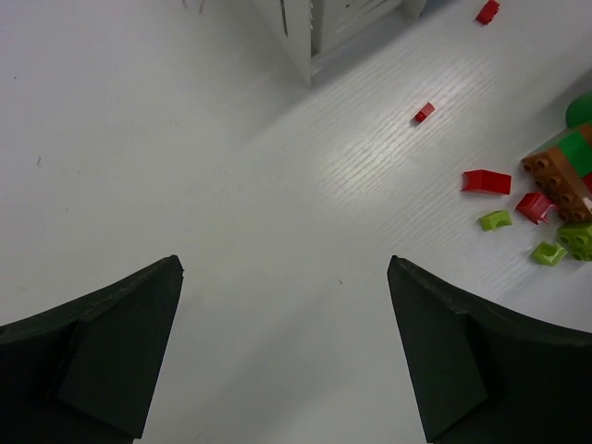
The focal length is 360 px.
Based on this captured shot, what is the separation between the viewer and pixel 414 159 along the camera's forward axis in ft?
0.978

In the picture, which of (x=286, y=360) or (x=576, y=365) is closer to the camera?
(x=576, y=365)

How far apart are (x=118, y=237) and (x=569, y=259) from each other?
0.373 metres

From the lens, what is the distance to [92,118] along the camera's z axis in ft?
1.003

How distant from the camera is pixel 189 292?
299 millimetres

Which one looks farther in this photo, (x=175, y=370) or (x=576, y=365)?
(x=175, y=370)

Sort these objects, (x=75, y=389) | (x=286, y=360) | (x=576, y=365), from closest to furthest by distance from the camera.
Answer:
(x=576, y=365) → (x=75, y=389) → (x=286, y=360)

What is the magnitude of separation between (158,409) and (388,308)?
0.206 m

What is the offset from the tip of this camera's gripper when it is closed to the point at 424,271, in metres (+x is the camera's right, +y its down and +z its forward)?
(0.050, -0.002, -0.024)

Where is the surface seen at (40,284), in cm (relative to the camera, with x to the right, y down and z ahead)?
(-21.9, 5.2, 30.2)

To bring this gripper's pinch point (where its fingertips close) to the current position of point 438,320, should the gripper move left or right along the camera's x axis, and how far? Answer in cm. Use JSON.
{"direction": "right", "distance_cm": 4.5}

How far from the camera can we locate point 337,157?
30.0cm

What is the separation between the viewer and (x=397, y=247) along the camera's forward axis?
0.296 meters

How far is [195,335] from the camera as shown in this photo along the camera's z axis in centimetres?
29.8

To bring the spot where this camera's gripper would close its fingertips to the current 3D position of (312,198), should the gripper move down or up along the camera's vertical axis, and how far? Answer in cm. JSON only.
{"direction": "up", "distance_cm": 3.8}

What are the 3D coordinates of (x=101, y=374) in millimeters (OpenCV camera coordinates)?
(-50, 38, 91)

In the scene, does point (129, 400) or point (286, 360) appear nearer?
point (129, 400)

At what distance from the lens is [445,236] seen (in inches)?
11.65

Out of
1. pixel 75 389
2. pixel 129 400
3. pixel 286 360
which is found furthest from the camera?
pixel 286 360

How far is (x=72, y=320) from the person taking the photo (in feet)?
0.275

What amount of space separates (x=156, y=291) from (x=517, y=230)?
0.285 metres

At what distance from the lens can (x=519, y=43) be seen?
30.0 cm

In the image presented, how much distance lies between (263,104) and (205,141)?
0.057m

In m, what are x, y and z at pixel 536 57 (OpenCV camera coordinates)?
(0.197, -0.137, 0.299)

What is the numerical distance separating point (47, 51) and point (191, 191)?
0.176 m

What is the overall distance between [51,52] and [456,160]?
1.168ft

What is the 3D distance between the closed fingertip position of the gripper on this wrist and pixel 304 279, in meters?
0.151
